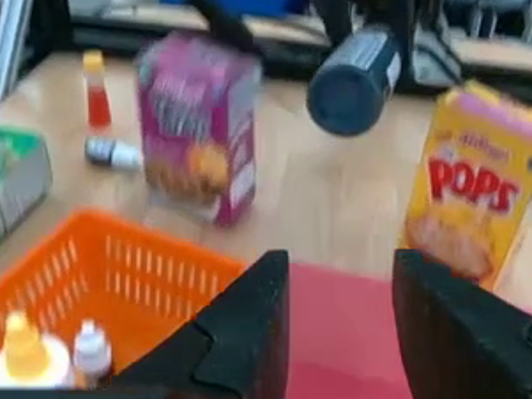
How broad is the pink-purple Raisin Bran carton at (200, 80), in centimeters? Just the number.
7.8
